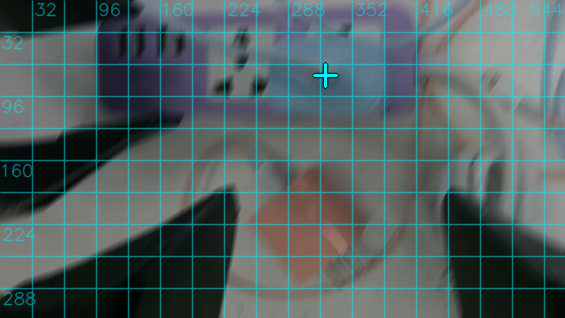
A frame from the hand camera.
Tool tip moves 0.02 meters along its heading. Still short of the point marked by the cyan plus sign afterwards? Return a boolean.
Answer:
true
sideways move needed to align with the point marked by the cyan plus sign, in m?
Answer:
0.005 to the left
